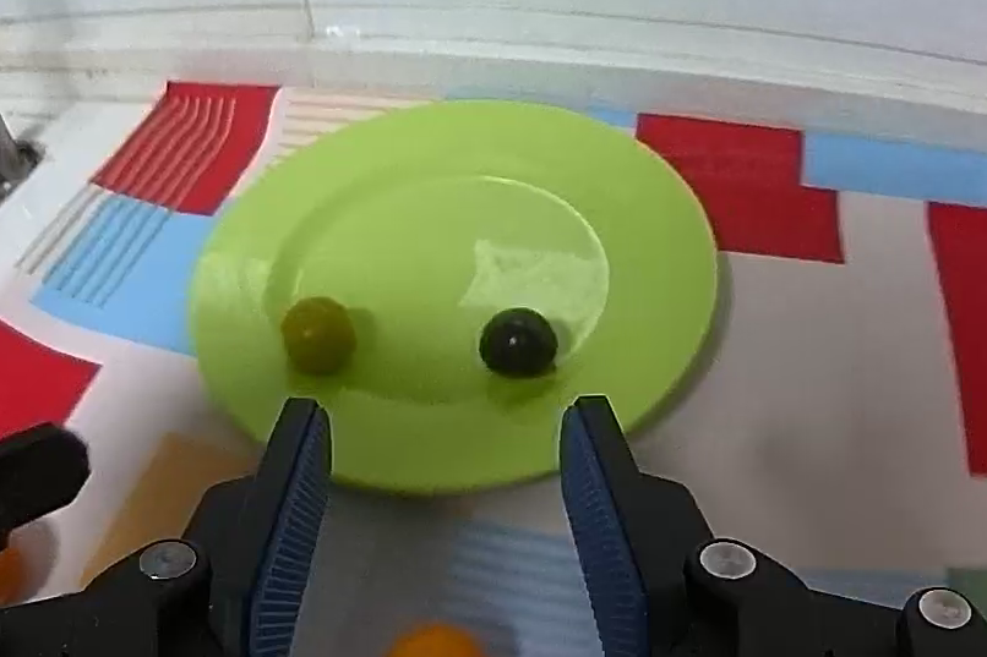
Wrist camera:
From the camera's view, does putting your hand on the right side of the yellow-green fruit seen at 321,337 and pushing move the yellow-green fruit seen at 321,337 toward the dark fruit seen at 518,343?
No
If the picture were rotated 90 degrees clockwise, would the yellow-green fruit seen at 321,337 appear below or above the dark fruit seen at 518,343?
Above
